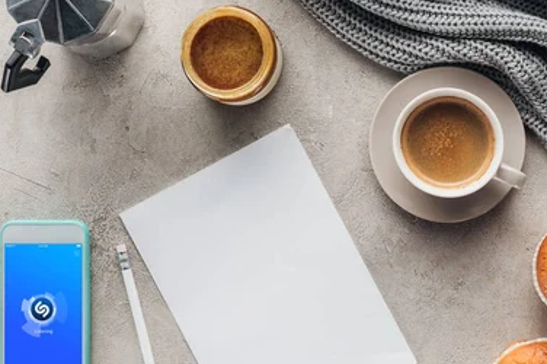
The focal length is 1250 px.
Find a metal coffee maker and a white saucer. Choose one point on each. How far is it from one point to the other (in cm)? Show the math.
Metal coffee maker: at (67, 3), depth ~ 87.0 cm
White saucer: at (396, 175), depth ~ 96.2 cm
Gap across the image ~ 25.8 cm
Depth gap = 96.2 - 87.0 = 9.2 cm
Straight-line distance = sqrt(gap across the image**2 + depth gap**2) = sqrt(25.8**2 + 9.2**2) = 27.4 cm
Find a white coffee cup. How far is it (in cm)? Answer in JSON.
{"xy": [488, 172], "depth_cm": 92.3}
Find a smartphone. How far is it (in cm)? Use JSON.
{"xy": [44, 312], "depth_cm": 97.9}
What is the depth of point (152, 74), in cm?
98.1
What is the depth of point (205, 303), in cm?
97.9
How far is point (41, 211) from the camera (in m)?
0.990
